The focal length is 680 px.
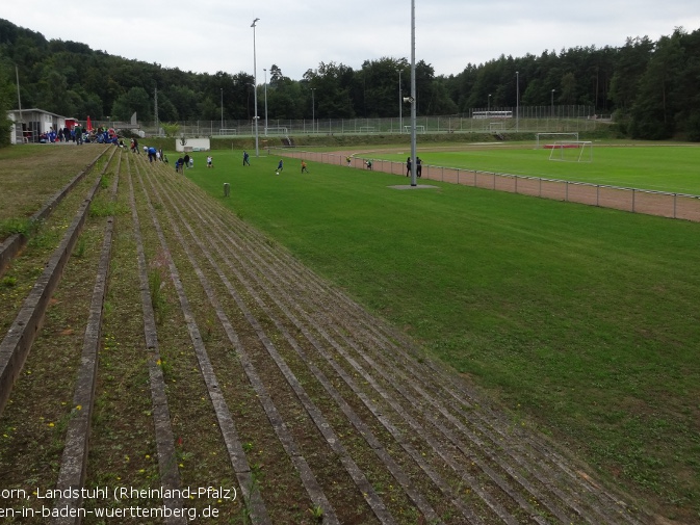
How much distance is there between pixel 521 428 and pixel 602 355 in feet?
10.6

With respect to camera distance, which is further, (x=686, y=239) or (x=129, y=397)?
(x=686, y=239)

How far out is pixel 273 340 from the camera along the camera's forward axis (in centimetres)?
964

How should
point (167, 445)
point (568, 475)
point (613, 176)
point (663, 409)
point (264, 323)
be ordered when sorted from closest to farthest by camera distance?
point (167, 445), point (568, 475), point (663, 409), point (264, 323), point (613, 176)

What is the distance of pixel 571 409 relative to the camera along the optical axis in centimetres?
877

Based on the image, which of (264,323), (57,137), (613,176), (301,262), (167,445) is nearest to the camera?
(167,445)

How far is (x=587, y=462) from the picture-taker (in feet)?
24.5

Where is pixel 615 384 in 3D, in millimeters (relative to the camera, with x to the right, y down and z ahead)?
(3709, 1703, 9575)

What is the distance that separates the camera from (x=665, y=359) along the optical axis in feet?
34.4

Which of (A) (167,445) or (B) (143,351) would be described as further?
(B) (143,351)

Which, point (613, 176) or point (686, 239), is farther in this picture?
point (613, 176)

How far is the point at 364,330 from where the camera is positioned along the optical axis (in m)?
11.4

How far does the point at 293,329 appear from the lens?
10.4 m

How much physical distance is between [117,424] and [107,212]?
13.8 metres

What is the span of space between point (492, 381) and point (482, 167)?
42566 millimetres

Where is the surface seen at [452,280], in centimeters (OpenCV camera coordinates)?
(230, 39, 1522)

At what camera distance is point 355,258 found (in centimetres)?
1771

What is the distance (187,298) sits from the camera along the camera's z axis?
1113 cm

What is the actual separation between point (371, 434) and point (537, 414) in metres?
2.74

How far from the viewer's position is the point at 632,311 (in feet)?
42.2

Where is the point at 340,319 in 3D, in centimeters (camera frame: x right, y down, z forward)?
(-16, 99, 1178)

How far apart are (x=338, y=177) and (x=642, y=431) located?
3557cm

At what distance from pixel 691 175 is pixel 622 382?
38.9 meters
